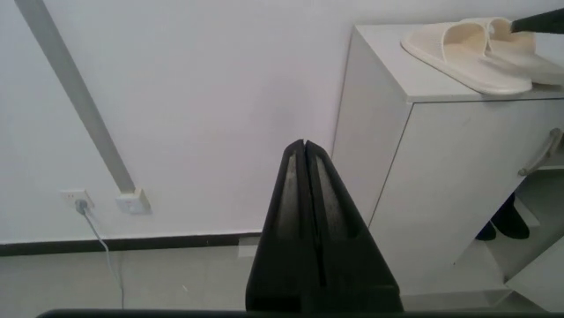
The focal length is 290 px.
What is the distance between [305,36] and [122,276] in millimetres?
1054

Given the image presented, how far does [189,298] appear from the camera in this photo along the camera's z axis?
102.7 cm

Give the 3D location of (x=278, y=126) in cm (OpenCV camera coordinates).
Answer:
(-0.5, -9.9, 78.4)

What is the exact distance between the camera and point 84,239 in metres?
1.090

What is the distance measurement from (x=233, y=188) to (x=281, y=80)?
16.02 inches

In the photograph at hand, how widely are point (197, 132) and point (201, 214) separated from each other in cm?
36.9

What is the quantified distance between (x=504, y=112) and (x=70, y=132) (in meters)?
0.945

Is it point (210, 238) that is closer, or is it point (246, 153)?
point (246, 153)

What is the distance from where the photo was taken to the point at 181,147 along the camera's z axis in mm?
814

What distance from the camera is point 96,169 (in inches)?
33.44

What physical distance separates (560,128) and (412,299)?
75.1 cm

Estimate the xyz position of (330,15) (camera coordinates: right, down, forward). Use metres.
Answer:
(0.103, -0.310, 0.602)

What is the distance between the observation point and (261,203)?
1.006 metres

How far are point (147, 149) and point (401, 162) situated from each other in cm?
66.9

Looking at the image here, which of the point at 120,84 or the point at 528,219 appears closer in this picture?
the point at 120,84

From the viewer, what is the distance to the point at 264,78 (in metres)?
0.686

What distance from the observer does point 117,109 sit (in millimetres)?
718

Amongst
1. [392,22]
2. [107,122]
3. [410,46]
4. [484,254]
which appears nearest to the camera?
[410,46]

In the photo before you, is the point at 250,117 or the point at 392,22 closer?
the point at 392,22

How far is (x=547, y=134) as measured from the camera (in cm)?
44.4

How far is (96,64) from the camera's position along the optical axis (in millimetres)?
639

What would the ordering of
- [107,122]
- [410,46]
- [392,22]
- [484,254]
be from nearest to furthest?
[410,46] < [392,22] < [107,122] < [484,254]

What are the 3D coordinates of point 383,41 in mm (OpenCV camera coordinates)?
(191, -226, 531)
